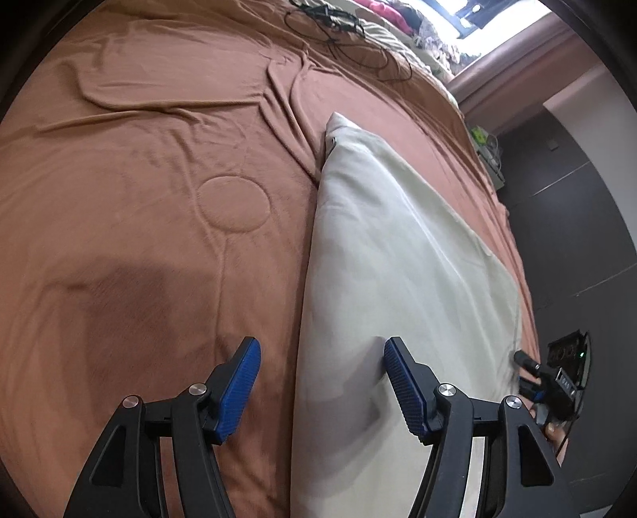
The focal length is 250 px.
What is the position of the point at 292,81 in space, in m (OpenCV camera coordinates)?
(-0.038, -0.268, 0.256)

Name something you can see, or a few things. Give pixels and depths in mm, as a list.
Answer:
- brown bedspread (139, 199): 121 mm
- long cream garment (390, 259): 164 mm

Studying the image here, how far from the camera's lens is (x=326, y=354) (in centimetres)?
12.3

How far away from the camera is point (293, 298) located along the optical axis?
15.7 cm

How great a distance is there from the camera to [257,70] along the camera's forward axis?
9.26 inches

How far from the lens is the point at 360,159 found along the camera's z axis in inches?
7.64

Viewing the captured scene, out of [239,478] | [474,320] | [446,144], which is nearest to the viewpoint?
[239,478]

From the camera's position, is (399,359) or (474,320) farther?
(474,320)

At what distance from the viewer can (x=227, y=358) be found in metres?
0.122

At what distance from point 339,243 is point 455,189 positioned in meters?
0.390

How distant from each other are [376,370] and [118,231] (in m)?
0.173

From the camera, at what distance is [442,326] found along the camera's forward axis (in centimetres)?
17.2

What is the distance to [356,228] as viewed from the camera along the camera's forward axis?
0.529 ft

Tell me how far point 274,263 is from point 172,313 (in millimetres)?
73

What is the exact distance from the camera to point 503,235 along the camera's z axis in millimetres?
523

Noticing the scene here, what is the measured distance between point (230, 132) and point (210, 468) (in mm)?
225

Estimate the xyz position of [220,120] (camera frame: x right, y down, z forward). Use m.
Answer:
(-0.091, -0.142, 0.177)

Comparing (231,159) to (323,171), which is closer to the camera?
(231,159)
